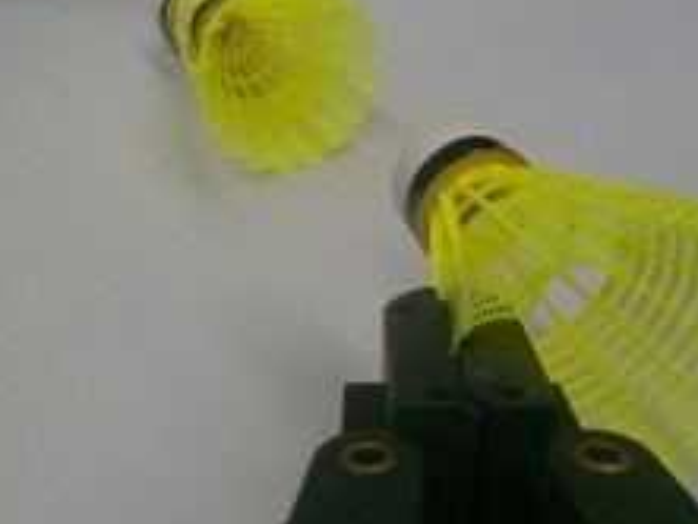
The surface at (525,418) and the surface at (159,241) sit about 17 centimetres from each other.
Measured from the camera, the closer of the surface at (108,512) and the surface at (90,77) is the surface at (108,512).
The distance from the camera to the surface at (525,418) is 8 centimetres.
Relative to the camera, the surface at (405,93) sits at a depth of 28 centimetres.
